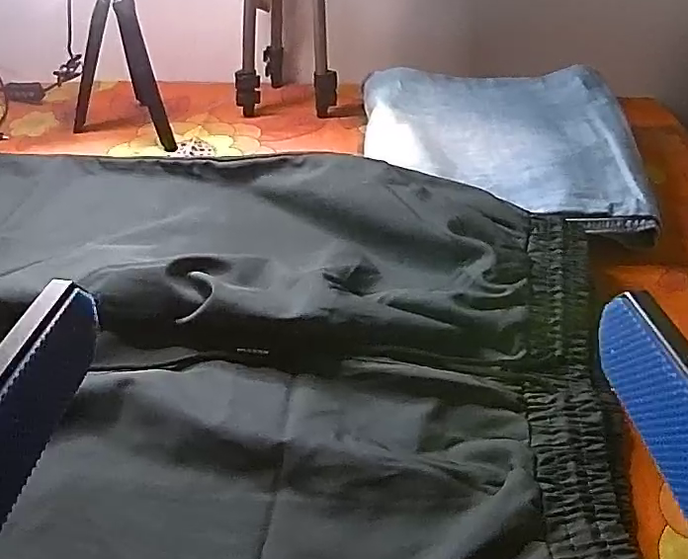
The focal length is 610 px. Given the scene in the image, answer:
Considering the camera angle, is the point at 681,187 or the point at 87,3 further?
the point at 87,3

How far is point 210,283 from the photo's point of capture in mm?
399

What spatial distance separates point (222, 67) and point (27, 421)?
2.305 feet

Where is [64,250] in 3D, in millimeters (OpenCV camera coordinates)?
(-227, -14, 464)

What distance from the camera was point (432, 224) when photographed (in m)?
0.441

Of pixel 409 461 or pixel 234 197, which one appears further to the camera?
pixel 234 197

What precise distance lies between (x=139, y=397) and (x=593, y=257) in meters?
0.364

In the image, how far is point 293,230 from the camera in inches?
19.70

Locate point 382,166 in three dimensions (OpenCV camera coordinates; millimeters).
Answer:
(31, -91, 483)

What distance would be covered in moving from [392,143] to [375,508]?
343 mm

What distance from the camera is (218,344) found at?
0.391 metres

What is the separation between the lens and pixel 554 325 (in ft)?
1.295

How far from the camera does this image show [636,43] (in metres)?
0.684

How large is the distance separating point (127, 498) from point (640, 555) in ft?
0.906

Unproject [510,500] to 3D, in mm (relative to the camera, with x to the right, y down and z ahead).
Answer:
(85, 121, 301)

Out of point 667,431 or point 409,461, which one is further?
point 409,461

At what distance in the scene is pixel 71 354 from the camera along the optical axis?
102 mm

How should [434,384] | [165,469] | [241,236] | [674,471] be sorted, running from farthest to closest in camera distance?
[241,236], [434,384], [165,469], [674,471]

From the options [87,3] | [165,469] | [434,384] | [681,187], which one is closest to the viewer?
[165,469]

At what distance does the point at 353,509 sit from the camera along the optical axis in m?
0.316

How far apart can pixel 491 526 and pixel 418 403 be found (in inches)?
3.90

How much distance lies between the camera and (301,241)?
491 mm

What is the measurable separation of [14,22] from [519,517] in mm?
783
